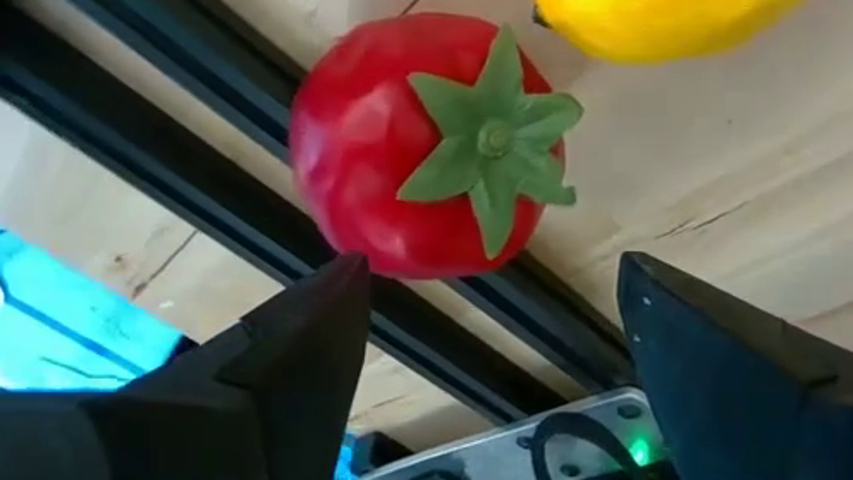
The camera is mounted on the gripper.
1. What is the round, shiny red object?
It looks like an artificial tomato.
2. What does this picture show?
Two dark gripper fingers are near a red tomato-like object with a green top, with black rails, a pale wooden surface and part of a yellow object also in view.
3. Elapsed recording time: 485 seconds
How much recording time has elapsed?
The elapsed recording time is 485 seconds.
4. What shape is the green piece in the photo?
Like a pointed star
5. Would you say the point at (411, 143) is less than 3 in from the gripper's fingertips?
Yes
